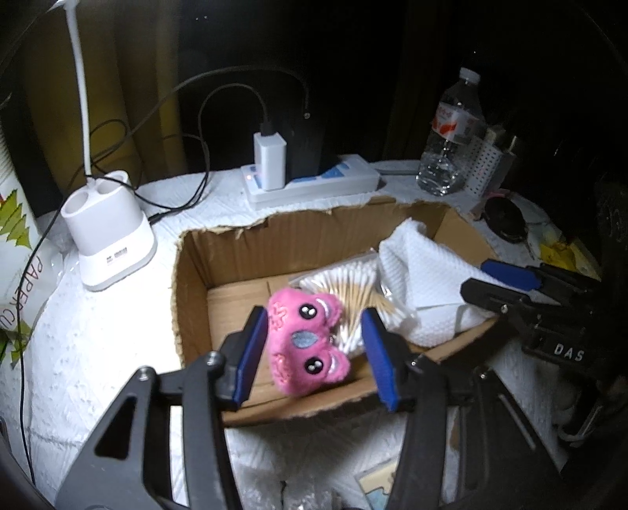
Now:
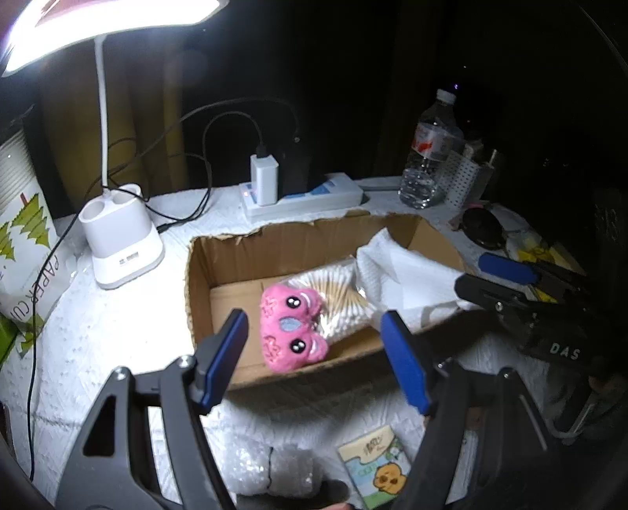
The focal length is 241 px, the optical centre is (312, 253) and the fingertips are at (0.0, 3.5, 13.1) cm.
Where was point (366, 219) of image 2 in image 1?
[391, 208]
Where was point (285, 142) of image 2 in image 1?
[293, 117]
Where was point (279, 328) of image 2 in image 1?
[291, 344]
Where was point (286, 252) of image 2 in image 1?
[297, 245]
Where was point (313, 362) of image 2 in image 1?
[332, 384]
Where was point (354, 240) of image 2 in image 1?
[376, 232]
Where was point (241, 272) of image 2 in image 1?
[243, 271]
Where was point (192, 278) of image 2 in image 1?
[182, 283]
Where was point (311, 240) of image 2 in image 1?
[327, 231]
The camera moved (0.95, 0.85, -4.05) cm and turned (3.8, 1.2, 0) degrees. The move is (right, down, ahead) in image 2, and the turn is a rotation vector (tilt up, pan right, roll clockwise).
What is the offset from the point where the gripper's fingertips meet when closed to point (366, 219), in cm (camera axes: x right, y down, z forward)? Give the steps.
In image 1: (391, 208)
Lens distortion: too large to triangulate
Estimated depth ≈ 25.0 cm
Right of the camera = (x - centre x) * depth / focal length = (366 - 312) * 25.0 / 241 = 5.6 cm
Down from the camera = (y - centre y) * depth / focal length = (219 - 253) * 25.0 / 241 = -3.5 cm
From the fingertips = (right, down, depth) - fingertips = (5.6, -3.5, 25.0) - (0.0, 3.5, 13.1) = (5.6, -7.0, 11.9) cm
Between the fingers? no
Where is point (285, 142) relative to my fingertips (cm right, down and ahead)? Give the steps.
In image 1: (293, 117)
Lens distortion: too large to triangulate
Estimated depth ≈ 30.4 cm
Right of the camera ≈ -3.7 cm
Down from the camera ≈ -15.2 cm
From the fingertips = (right, down, depth) - fingertips = (-3.7, -15.2, 30.4) - (0.0, 3.5, 13.1) = (-3.7, -18.7, 17.3) cm
Between the fingers? no
